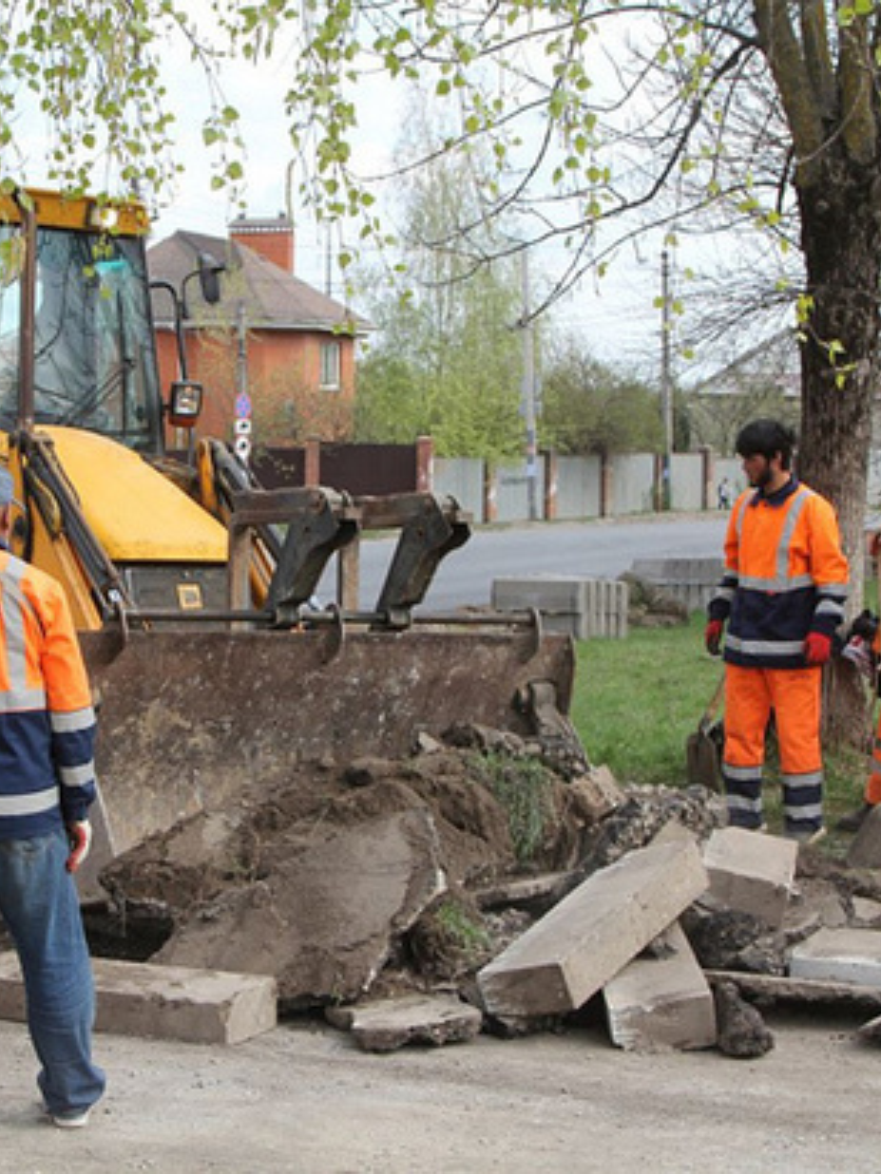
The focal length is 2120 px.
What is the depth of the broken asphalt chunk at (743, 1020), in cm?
648.4
